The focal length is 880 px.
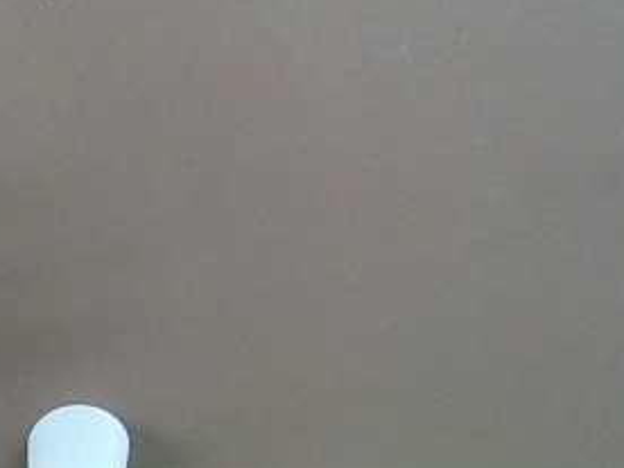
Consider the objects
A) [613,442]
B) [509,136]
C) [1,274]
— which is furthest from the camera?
[613,442]

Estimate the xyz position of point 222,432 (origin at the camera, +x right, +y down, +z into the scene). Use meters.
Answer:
(-0.069, 0.152, 0.664)

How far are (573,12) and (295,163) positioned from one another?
20.4 centimetres

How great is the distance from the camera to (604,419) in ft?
2.413

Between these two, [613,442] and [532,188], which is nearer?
[532,188]

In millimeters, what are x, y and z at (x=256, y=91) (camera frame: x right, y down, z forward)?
(-37, -92, 570)

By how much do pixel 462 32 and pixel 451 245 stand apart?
15.0cm

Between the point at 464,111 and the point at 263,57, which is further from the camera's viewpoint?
the point at 464,111

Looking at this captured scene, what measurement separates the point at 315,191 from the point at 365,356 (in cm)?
13.9

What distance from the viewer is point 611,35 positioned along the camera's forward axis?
2.001ft

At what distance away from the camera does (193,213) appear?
593mm

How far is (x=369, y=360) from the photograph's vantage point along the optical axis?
66.8cm

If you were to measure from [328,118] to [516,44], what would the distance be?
131mm

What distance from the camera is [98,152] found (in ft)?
1.842

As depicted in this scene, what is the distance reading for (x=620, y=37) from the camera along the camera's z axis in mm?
612

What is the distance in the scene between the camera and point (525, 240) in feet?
2.154

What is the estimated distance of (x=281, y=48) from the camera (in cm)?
56.3

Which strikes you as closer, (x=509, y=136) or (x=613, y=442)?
(x=509, y=136)

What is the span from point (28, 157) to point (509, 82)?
1.057 ft

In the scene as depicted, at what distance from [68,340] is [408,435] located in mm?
277

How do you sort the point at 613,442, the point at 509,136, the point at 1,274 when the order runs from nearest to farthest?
the point at 1,274, the point at 509,136, the point at 613,442

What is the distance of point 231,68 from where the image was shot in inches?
22.10

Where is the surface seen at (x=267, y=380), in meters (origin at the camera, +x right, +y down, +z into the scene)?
(-0.034, 0.110, 0.655)
